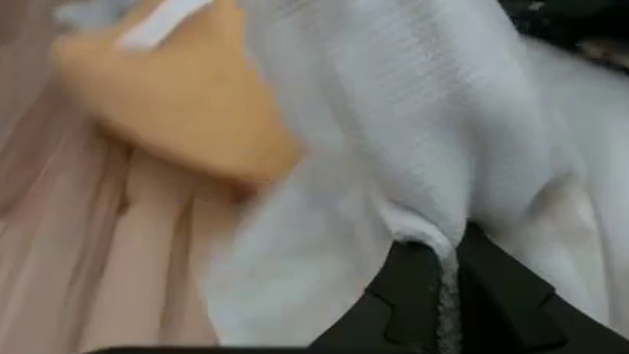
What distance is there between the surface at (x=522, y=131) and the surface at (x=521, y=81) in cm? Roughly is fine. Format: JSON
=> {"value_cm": 1}
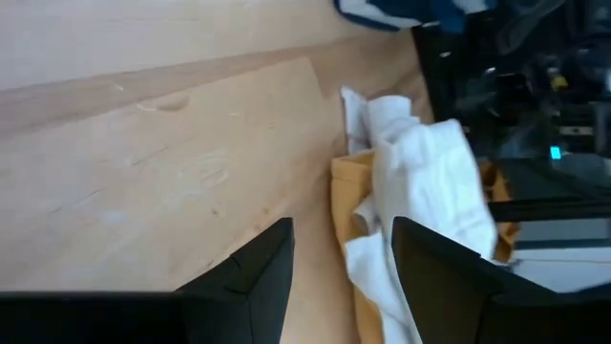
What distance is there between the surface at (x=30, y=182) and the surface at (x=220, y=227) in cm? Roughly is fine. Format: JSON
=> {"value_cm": 8}
